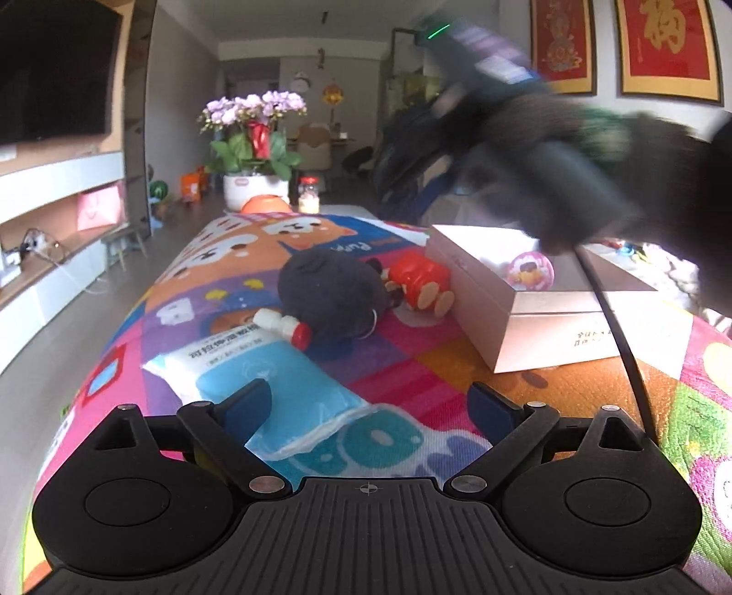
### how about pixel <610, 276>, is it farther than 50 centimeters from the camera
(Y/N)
N

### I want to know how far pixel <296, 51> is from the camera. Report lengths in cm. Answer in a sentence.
The camera's distance to pixel <296, 51> comes out to 422.3 centimeters.

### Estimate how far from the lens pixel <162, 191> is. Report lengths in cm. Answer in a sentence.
From the viewpoint of this photo, pixel <162, 191> is 244.0 centimeters away.

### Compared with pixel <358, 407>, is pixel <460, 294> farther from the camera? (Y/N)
Y

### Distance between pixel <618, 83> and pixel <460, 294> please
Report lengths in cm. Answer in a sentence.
Pixel <618, 83> and pixel <460, 294> are 197.1 centimeters apart.

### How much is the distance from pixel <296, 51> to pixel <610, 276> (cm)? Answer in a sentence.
The distance of pixel <296, 51> from pixel <610, 276> is about 567.2 centimeters.

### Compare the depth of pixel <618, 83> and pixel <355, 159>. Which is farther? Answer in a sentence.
Depth comparison of pixel <618, 83> and pixel <355, 159>: the farther is pixel <355, 159>.

